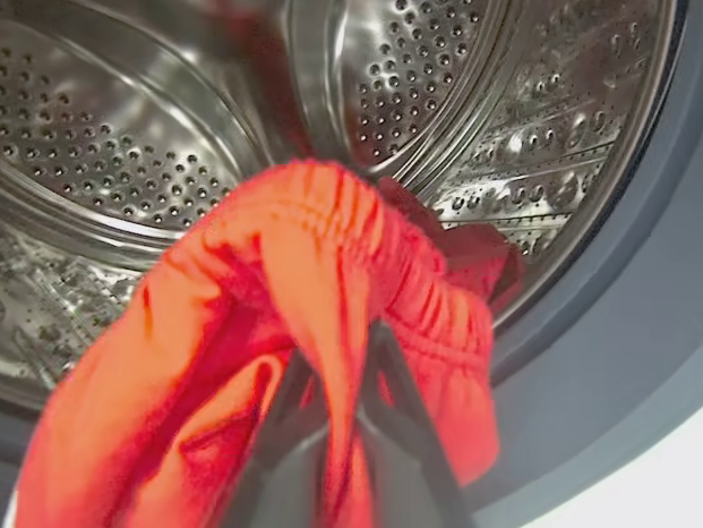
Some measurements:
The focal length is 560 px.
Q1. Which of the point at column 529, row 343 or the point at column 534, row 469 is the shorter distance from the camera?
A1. the point at column 534, row 469

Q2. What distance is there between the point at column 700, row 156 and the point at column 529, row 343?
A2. 11.1 centimeters

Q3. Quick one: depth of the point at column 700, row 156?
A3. 21.6 centimeters

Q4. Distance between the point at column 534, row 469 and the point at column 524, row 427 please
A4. 2.2 centimeters

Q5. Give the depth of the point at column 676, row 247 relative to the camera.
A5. 22.6 centimeters

